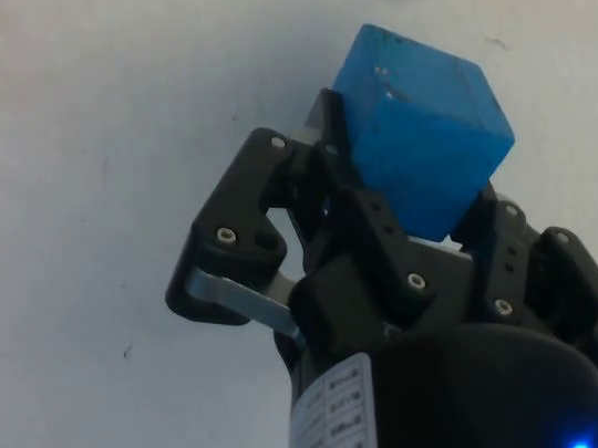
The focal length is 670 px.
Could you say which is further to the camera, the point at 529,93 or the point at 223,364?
the point at 223,364

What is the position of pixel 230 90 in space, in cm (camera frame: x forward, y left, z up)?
(36.5, 3.7, 7.2)

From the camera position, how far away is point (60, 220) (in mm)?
419

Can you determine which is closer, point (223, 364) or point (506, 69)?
point (506, 69)

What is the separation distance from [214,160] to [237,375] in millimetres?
209

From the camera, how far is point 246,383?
54.1 cm

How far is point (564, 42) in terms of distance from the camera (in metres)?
0.36

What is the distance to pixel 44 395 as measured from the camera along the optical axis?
536mm

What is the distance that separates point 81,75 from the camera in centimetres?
35.6

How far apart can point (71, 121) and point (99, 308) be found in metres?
0.15

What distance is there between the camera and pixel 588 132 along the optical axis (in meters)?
0.40

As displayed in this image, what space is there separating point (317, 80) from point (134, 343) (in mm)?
252

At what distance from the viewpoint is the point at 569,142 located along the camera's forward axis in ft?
1.31

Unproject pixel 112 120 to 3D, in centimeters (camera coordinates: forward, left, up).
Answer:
(37.4, 10.2, 5.7)

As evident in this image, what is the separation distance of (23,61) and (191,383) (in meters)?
0.29

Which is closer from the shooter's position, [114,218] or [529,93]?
[529,93]

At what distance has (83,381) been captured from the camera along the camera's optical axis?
20.74 inches

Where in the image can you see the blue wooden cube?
(421,145)
